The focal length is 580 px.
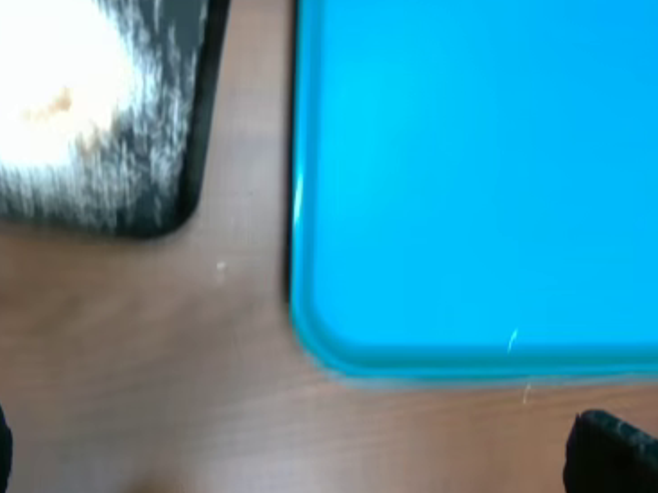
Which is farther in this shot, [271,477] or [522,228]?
[522,228]

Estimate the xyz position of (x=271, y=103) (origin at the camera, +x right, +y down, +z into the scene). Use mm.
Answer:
(-31, -78, 314)

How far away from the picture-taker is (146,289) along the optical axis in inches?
12.04

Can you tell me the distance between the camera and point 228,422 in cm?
32.4

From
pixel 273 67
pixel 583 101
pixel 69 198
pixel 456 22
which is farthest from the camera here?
pixel 583 101

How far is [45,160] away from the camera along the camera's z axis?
284 mm

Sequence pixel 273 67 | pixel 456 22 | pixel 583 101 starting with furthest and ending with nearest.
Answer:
pixel 583 101, pixel 456 22, pixel 273 67

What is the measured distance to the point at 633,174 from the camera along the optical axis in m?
0.373

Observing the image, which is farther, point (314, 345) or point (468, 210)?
point (468, 210)

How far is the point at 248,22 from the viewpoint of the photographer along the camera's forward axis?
1.005ft

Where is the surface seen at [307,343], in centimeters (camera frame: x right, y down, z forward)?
(-1.2, 5.2, 31.8)

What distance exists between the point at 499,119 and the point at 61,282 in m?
0.261

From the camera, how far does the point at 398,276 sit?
1.113 ft

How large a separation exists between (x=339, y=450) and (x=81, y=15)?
27.5 centimetres

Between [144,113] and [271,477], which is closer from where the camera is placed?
[144,113]

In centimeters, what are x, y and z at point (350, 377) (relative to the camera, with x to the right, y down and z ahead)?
(1.2, 7.5, 33.9)

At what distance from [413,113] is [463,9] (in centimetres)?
6.7

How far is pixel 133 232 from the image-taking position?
0.300 metres

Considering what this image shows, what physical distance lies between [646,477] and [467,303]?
0.275 m

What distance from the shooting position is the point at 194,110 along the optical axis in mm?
301

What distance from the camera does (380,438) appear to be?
348mm

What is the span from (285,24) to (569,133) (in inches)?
7.18

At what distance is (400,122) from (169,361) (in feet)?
0.604
